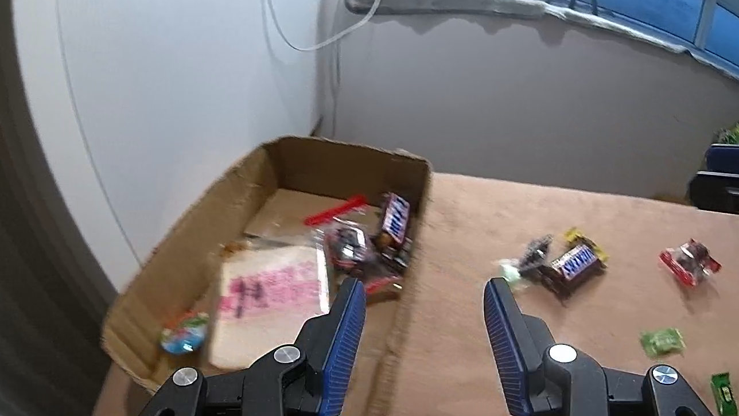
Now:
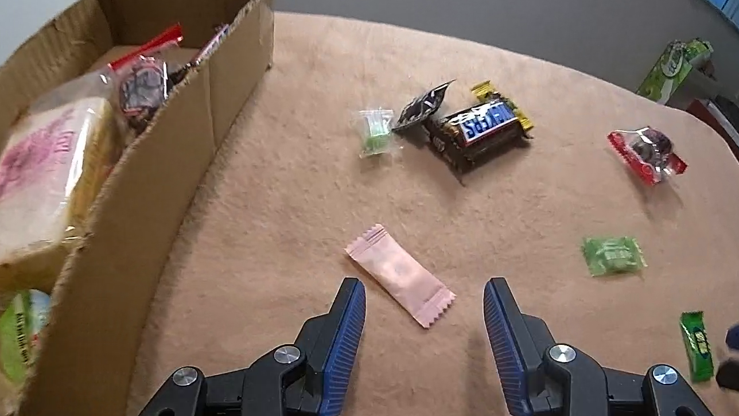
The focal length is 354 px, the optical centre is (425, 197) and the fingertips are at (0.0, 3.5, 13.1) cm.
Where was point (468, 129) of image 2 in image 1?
[567, 270]
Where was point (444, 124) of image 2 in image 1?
[552, 268]
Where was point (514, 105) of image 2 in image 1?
[594, 244]
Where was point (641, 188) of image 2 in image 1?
[685, 291]
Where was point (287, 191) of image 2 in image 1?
[458, 317]
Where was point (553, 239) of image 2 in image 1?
[622, 336]
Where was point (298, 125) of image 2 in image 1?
[456, 271]
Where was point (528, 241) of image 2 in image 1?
[606, 339]
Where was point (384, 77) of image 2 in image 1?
[505, 230]
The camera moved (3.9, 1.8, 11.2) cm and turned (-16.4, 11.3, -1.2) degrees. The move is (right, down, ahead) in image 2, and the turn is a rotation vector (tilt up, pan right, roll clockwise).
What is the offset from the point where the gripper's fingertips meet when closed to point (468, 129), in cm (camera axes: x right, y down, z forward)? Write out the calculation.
Same point in image 1: (567, 270)
Lens distortion: too large to triangulate
Depth by eye ≈ 19.6 cm
Right of the camera = (x − centre x) × depth ÷ focal length = (468 − 425) × 19.6 ÷ 354 = 2.4 cm
Down from the camera = (y − centre y) × depth ÷ focal length = (129 − 197) × 19.6 ÷ 354 = -3.8 cm
From the fingertips = (right, down, depth) − fingertips = (2.4, -3.8, 19.6) − (0.0, 3.5, 13.1) = (2.4, -7.3, 6.5) cm
Between the fingers? no
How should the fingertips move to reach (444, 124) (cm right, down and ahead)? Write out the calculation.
Same point in image 1: (552, 268)
Lens distortion: too large to triangulate
Depth by eye ≈ 19.4 cm
Right of the camera = (x − centre x) × depth ÷ focal length = (444 − 425) × 19.4 ÷ 354 = 1.0 cm
Down from the camera = (y − centre y) × depth ÷ focal length = (124 − 197) × 19.4 ÷ 354 = -4.0 cm
From the fingertips = (right, down, depth) − fingertips = (1.0, -4.0, 19.4) − (0.0, 3.5, 13.1) = (1.0, -7.5, 6.3) cm
Between the fingers? no
